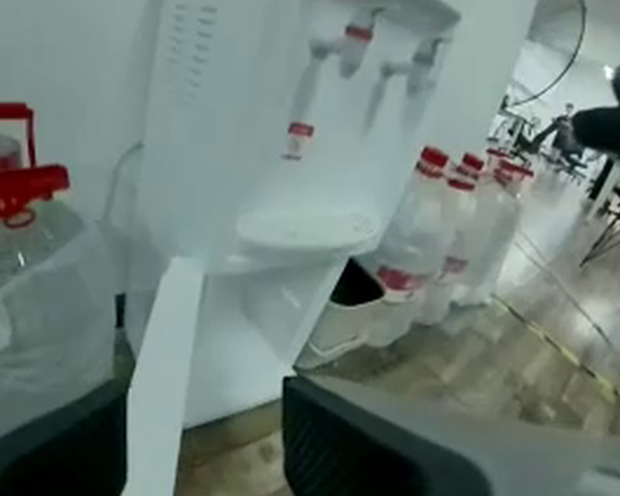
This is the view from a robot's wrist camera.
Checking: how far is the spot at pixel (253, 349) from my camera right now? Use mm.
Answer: Looking through the camera, the spot at pixel (253, 349) is about 725 mm away.
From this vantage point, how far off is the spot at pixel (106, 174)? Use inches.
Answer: In this image, the depth of the spot at pixel (106, 174) is roughly 18.8 in.
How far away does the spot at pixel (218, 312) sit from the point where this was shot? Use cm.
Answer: The spot at pixel (218, 312) sits 73.5 cm from the camera.
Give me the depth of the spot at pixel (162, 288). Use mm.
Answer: The spot at pixel (162, 288) is at a depth of 330 mm.
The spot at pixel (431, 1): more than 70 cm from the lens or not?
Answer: nope
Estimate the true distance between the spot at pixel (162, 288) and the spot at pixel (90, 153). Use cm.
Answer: Straight-line distance, the spot at pixel (162, 288) to the spot at pixel (90, 153): 27.5 cm.
